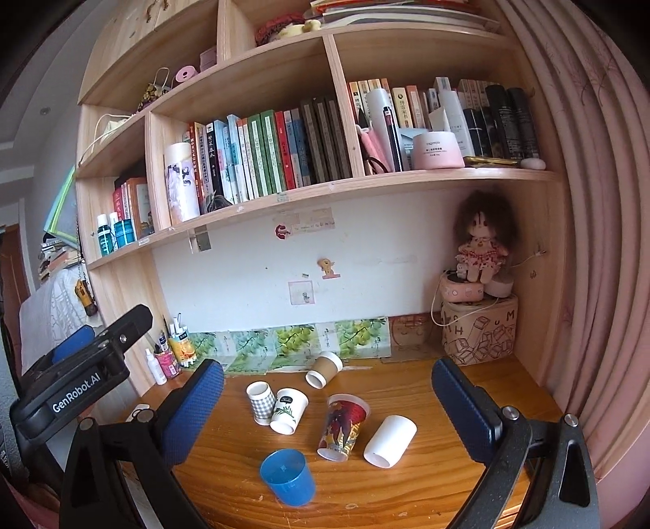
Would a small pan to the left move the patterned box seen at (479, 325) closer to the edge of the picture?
Yes
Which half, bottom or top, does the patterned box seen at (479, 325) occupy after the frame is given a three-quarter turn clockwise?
Top
